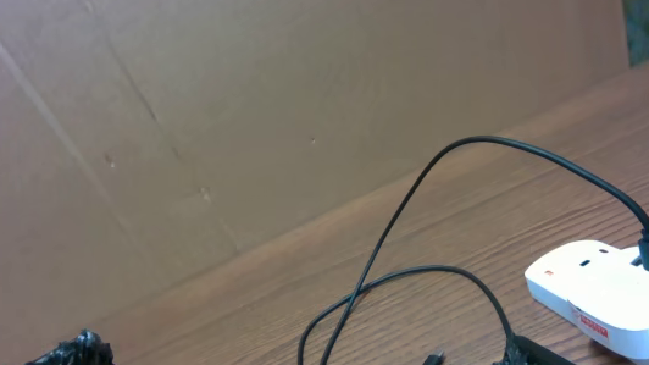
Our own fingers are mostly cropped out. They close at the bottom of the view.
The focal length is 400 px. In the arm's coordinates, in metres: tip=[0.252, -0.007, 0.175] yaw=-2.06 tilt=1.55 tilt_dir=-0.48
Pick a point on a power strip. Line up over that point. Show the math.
Power strip: at (636, 308)
Where the gripper would land: below the image
Offset right in the image ≈ 0.131 m
Offset up in the image ≈ 0.105 m
Image right, in the arm's axes = (cos(yaw), sin(yaw)) = (cos(-2.06), sin(-2.06)) = (-0.470, -0.883)
Image up, in the arm's axes = (-sin(yaw), cos(yaw)) = (0.883, -0.470)
Move = offset right × image right + offset up × image up = 0.131 × (-0.470, -0.883) + 0.105 × (0.883, -0.470) = (0.031, -0.165) m
Target = tip + move = (0.252, -0.007) + (0.031, -0.165) = (0.283, -0.172) m
Length of the move = √(0.031² + (-0.165)²) = 0.168 m
Lined up before moving (within 0.02 m)? 0.168 ≥ 0.02, so no
